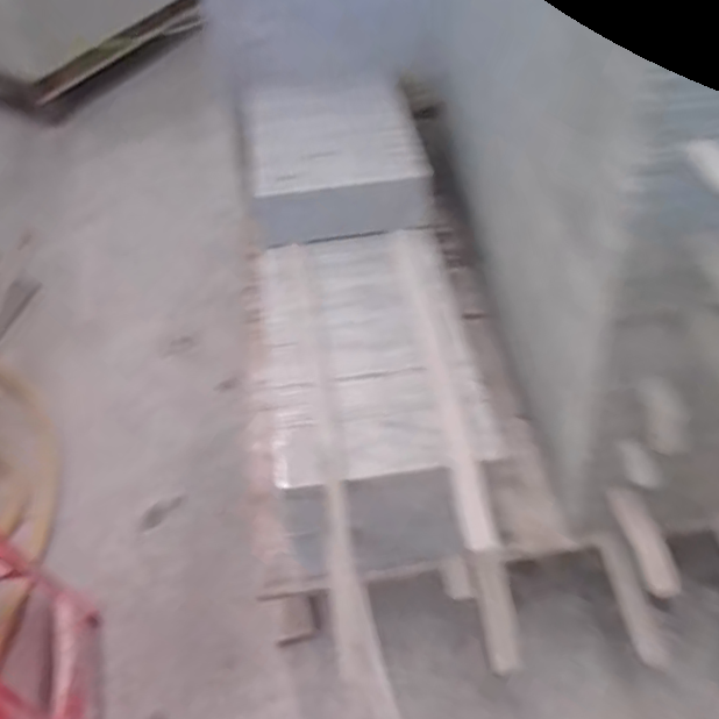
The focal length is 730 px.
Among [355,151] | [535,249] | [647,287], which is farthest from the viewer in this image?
[355,151]

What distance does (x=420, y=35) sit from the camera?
149.0 cm

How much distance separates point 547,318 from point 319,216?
492 millimetres

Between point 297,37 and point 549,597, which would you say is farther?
point 297,37

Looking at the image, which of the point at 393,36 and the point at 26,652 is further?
the point at 393,36

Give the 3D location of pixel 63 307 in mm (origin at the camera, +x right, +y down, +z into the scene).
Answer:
(-844, -148, 2076)

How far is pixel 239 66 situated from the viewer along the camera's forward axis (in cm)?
158.7

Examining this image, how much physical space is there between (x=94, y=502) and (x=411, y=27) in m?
1.202

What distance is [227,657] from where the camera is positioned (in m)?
1.282

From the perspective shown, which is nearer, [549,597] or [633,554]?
[633,554]

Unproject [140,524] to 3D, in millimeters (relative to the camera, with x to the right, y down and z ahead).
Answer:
(-454, 340, 1506)

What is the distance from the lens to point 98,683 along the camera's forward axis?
1275 millimetres

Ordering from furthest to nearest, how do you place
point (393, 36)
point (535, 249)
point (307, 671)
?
point (393, 36) > point (307, 671) > point (535, 249)

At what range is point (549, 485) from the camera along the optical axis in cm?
118.8

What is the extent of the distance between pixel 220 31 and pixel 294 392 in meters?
0.922

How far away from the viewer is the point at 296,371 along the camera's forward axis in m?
1.110

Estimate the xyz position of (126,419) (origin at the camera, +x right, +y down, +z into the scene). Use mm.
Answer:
(-541, 139, 1689)

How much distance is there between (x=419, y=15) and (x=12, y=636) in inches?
56.73

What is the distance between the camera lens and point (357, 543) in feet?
3.429

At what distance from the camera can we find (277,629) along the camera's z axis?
128.4cm

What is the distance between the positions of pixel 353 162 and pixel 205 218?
1.024 m

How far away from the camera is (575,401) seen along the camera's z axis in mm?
1024

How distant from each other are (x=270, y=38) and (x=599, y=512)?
1183 millimetres
